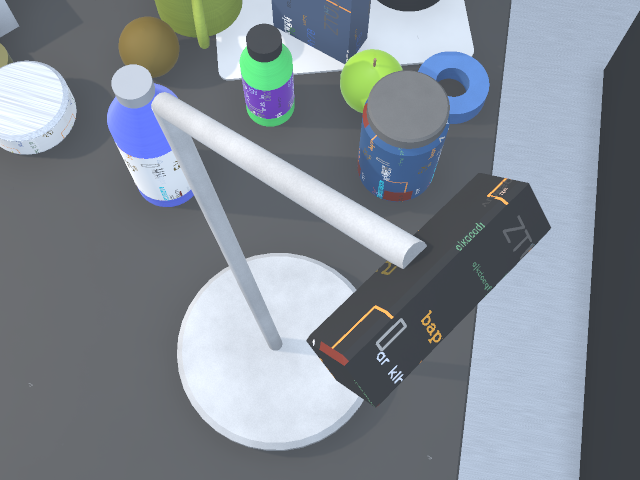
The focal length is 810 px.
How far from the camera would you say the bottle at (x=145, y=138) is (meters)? About 0.628 metres
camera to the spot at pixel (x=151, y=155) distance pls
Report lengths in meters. About 0.645 metres
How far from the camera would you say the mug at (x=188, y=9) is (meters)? About 0.762 metres
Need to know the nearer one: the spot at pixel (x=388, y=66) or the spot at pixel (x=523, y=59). The spot at pixel (x=388, y=66)
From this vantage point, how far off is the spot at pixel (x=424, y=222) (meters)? About 0.737 metres
